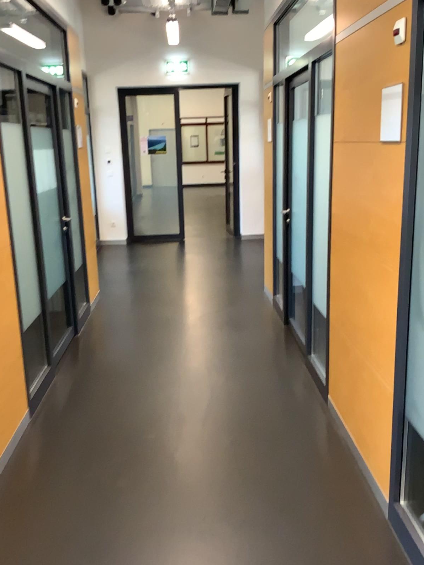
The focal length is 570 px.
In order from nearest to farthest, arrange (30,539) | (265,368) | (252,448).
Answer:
(30,539), (252,448), (265,368)

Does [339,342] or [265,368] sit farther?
[265,368]

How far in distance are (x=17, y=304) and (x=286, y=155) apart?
2620mm

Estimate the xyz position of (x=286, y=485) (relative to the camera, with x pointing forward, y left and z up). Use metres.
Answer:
(2.71, -0.35, -0.96)

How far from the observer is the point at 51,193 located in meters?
4.46

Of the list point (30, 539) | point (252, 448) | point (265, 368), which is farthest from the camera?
point (265, 368)

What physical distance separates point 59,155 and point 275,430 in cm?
287

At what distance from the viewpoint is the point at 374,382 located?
2532mm

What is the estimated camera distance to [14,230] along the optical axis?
323 cm

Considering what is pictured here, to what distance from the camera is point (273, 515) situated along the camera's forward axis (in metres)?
2.51

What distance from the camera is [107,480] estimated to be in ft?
9.16

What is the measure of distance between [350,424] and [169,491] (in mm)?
972

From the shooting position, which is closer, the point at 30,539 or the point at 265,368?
the point at 30,539

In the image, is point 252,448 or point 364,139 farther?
point 252,448

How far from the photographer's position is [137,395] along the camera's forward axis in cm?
372

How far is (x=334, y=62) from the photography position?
2.93m

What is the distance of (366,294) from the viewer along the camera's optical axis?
8.47ft

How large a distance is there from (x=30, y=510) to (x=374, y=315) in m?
1.77

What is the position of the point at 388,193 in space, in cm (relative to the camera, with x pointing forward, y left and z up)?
(228, -71, 36)

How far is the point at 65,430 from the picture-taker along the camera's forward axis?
3.29m

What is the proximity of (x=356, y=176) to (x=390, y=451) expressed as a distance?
1.23m

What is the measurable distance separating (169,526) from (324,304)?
5.26 feet

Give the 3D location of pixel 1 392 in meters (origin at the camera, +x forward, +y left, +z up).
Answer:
(2.92, 1.08, -0.57)
